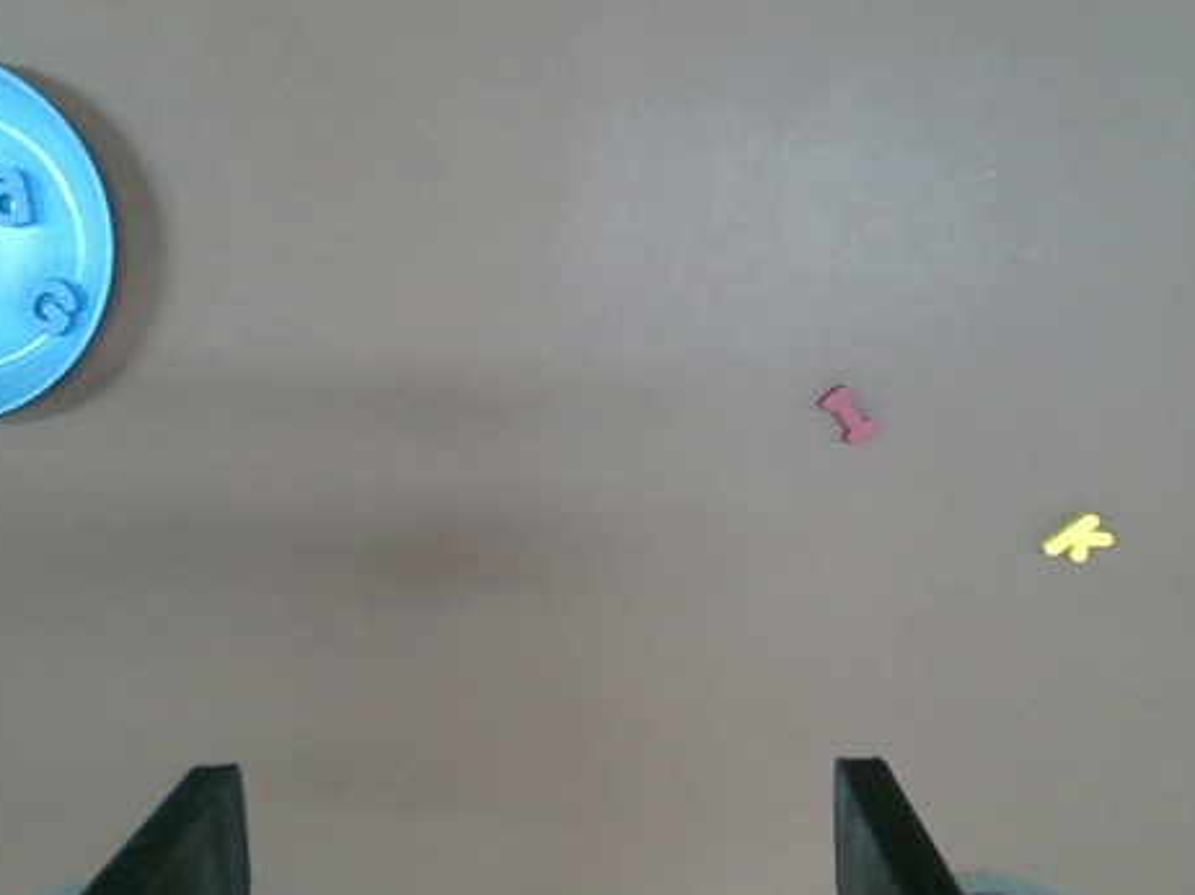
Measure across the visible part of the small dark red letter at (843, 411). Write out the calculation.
Actual size ≈ 3.6 cm
Endpoints: (827, 389), (866, 441)
Size in the image = √((866 - 827)² + (441 - 389)²) = 65 px
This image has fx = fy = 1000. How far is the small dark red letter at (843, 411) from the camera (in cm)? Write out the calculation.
Distance from the camera = focal length × actual size / size in the image = 1000 × 3.6 / 65 = 55.4 cm
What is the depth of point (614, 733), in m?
0.587
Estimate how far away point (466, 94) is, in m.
0.533
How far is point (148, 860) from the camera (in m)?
0.120
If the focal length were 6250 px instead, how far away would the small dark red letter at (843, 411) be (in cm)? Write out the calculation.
Distance from the camera = focal length × actual size / size in the image = 6250 × 3.6 / 65 = 346.2 cm
